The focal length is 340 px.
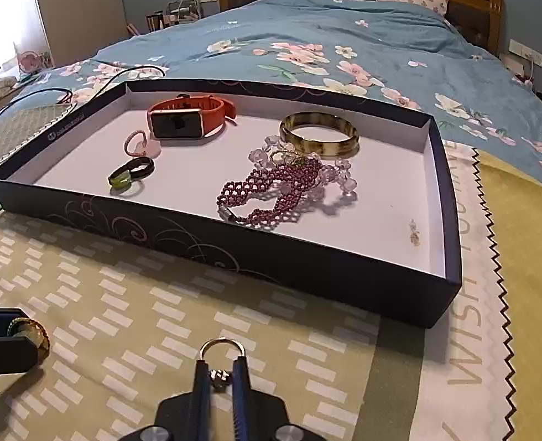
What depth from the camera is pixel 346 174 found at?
21.0 centimetres

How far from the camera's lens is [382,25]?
1418 millimetres

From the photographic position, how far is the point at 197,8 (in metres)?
2.192

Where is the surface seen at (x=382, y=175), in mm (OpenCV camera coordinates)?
(80, -34, 233)

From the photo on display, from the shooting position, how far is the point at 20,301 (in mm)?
143

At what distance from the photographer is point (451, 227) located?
0.154 meters

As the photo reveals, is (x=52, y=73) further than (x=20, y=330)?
Yes

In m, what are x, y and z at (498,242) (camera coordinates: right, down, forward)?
(0.150, 0.006, 0.188)

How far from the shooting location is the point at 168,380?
118mm

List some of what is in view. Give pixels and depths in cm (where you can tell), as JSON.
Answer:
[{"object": "tray", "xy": [193, 245], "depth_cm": 15.7}, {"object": "bed", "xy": [127, 303], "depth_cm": 14.6}, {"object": "silver ring", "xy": [219, 350]}]

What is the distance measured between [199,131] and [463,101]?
30.46 inches

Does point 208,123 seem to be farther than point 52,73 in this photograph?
No

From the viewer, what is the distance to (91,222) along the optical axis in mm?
175

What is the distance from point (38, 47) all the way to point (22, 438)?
2.740 metres

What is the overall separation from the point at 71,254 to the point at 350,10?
187.5 centimetres

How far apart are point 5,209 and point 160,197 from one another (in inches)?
5.23

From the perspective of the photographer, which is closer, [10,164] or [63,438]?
[63,438]

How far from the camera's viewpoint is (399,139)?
269 mm
